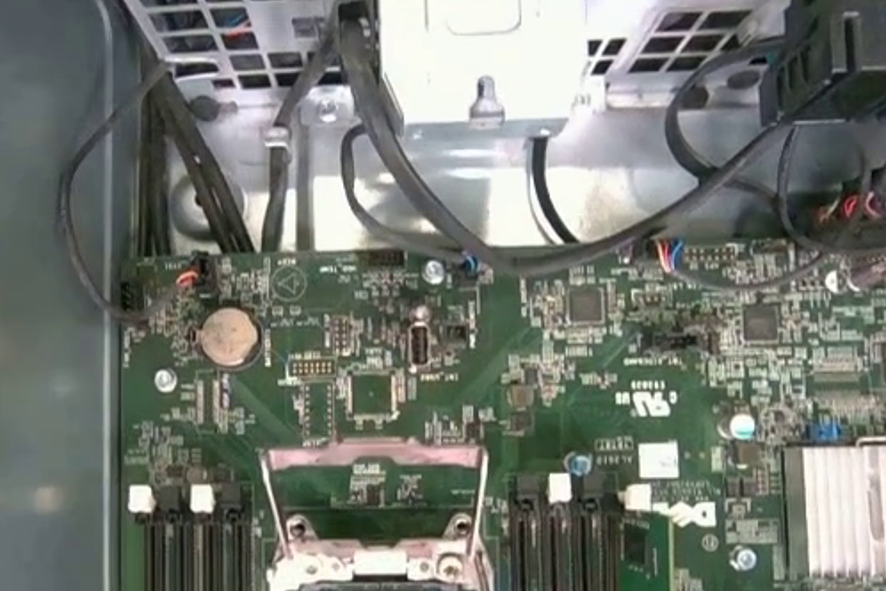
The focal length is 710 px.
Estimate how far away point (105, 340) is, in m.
0.24
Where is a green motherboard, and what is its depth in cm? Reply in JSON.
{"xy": [637, 412], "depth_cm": 23.8}
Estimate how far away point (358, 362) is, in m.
0.24
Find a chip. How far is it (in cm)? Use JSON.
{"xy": [586, 301], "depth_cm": 24.1}
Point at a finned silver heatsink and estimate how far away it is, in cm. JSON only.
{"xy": [851, 493], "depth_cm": 22.4}
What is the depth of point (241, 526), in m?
0.24
